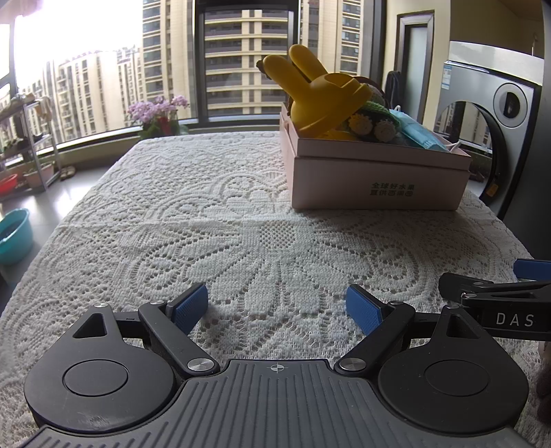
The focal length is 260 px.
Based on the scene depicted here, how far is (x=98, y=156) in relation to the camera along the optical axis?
1.740 metres

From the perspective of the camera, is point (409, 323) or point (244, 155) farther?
point (244, 155)

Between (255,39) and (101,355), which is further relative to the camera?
(255,39)

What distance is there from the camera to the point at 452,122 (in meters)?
0.956

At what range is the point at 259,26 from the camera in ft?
4.756

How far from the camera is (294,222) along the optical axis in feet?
0.741

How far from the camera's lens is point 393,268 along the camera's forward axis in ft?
0.597

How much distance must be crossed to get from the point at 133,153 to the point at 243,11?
5.664 ft

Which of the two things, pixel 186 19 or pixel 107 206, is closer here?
pixel 107 206

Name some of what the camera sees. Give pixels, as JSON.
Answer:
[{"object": "lace tablecloth", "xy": [241, 214]}]

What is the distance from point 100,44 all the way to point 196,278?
2.332 m

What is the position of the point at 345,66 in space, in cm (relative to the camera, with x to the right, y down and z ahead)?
(55.0, -127.4, 171.6)

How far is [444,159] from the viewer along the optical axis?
0.215 metres

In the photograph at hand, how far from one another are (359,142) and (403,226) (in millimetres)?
89

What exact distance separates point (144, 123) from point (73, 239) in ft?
5.127

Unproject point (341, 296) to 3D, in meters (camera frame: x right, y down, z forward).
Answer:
(0.043, 0.046, 0.163)

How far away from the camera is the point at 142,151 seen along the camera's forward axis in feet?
1.269

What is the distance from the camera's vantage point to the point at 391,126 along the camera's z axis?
232mm
